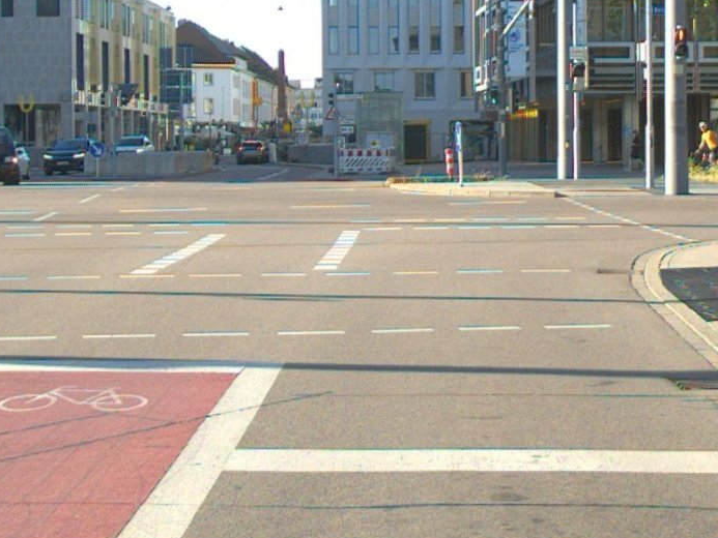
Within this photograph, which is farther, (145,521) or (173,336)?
(173,336)

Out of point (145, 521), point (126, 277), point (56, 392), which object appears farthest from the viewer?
point (126, 277)

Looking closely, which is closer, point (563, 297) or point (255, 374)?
point (255, 374)

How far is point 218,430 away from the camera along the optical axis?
8.62 metres

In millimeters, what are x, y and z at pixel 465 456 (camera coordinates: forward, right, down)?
(7853, 498, 832)

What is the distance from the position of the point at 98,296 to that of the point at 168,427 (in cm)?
680

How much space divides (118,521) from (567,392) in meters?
3.76

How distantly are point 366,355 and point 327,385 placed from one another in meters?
1.23

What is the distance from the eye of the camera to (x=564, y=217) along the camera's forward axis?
2774 cm

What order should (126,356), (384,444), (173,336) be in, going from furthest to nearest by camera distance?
(173,336) > (126,356) > (384,444)

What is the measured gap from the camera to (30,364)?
10982mm

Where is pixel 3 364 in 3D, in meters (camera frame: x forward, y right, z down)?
(11.00, -2.25, 0.57)

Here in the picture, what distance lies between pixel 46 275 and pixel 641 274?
20.2 ft

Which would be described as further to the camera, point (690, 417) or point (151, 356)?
point (151, 356)

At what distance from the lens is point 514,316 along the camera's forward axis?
44.7ft

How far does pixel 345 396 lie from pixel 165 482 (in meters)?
2.50

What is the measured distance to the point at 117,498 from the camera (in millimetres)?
7054

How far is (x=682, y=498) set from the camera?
6982 millimetres

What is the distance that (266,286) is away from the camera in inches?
642

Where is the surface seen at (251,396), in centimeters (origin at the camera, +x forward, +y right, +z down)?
(973, -61, 69)

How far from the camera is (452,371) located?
34.8 feet

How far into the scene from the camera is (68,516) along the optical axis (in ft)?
22.3

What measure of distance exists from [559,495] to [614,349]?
186 inches
